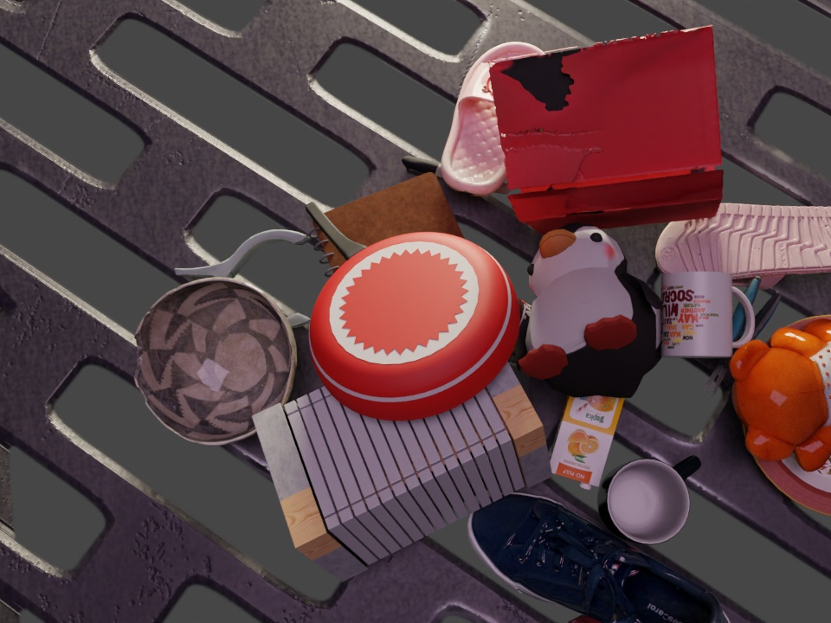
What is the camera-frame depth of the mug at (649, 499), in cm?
84.6
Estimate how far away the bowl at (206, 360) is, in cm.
87.4
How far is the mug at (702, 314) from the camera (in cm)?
86.8
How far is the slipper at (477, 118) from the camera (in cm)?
96.3
